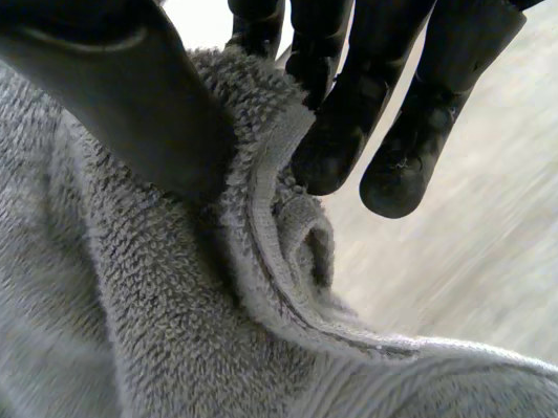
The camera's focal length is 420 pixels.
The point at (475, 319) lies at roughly 553 millimeters from the camera.
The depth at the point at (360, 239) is 673 millimeters.
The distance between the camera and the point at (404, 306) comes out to 603 millimeters.
